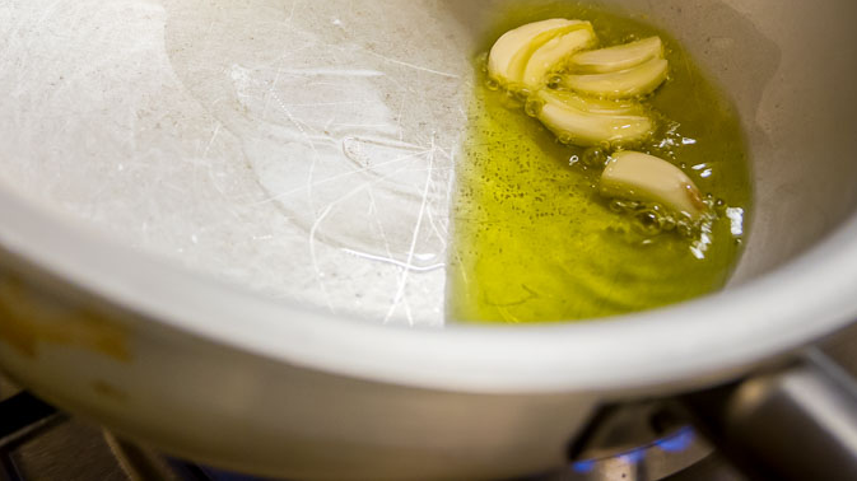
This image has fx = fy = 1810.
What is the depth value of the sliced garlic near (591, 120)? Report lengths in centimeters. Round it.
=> 38
